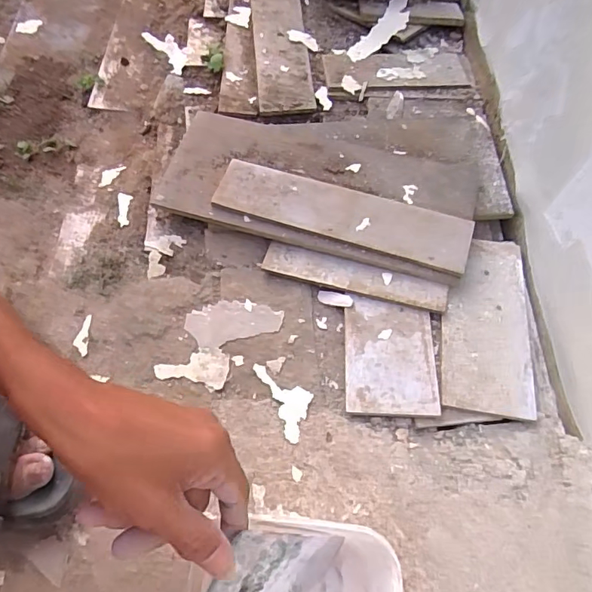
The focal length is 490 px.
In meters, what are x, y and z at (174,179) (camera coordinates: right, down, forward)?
(-0.144, -0.139, 0.566)

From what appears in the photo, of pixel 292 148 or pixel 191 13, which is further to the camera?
pixel 191 13

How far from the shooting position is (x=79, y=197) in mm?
595

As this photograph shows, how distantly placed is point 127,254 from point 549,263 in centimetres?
45.8

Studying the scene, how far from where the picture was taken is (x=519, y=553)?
1.355 ft

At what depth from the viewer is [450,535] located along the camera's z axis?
418 millimetres

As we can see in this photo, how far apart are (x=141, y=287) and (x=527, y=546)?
43.5 cm

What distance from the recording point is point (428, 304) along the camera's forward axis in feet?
1.66

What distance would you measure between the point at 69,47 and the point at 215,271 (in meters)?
0.48

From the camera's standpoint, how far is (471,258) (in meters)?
0.54

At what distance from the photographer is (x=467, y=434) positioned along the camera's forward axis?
0.47m

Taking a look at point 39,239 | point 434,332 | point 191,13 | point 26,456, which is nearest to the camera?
point 26,456

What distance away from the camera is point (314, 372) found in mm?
494

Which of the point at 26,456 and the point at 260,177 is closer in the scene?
the point at 26,456

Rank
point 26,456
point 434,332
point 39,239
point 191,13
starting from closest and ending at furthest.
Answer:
point 26,456 → point 434,332 → point 39,239 → point 191,13

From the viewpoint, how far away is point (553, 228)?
50.2 centimetres

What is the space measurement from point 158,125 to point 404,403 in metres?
0.47

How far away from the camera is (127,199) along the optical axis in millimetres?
590

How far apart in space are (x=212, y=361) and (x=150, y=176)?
0.858 feet

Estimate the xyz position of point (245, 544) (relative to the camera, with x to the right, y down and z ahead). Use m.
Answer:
(-0.032, 0.153, 0.311)

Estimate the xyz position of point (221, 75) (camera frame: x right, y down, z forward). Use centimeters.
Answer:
(-10.5, -31.1, 66.5)

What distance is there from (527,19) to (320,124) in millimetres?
259

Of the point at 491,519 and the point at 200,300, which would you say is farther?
the point at 200,300
